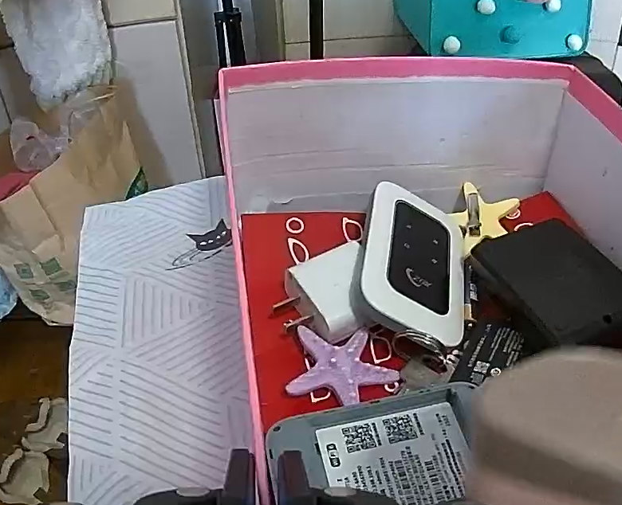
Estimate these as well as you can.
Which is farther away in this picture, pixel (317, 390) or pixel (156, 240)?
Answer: Pixel (156, 240), by depth.
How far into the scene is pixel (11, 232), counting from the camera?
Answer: Looks like 78.8 cm.
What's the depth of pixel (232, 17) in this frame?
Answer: Around 115.0 cm.
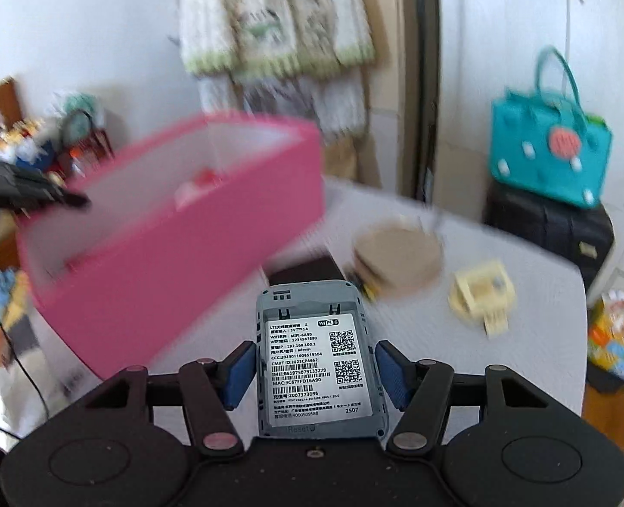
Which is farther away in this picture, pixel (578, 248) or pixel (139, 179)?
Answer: Pixel (578, 248), by depth.
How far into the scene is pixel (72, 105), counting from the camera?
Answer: Looks like 78.4 cm.
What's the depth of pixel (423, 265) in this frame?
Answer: Around 25.8 cm.
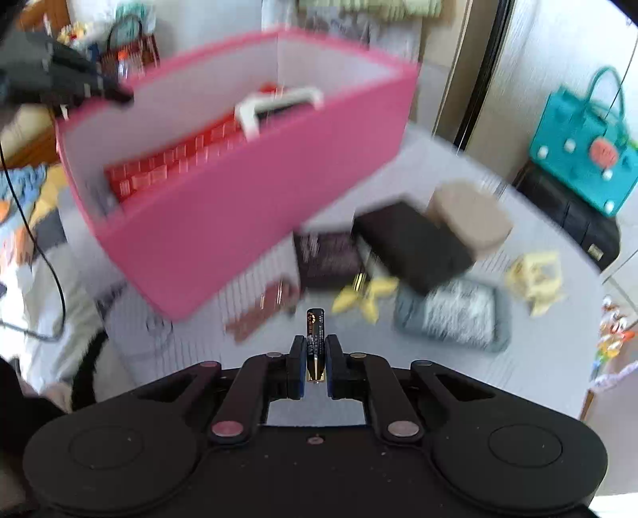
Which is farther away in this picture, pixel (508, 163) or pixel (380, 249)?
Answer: Pixel (508, 163), by depth.
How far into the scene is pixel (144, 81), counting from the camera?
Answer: Looks like 21.4 cm.
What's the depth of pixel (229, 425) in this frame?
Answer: Around 5.7 cm.
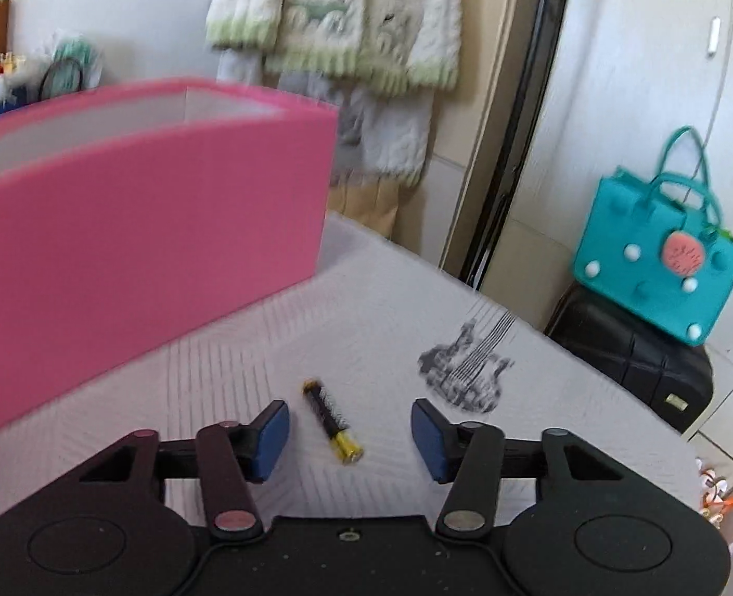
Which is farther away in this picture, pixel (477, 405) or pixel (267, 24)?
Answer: Pixel (267, 24), by depth.
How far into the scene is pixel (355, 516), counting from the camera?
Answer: Looks like 13.5 cm.
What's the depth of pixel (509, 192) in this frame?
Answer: Around 81.9 cm.
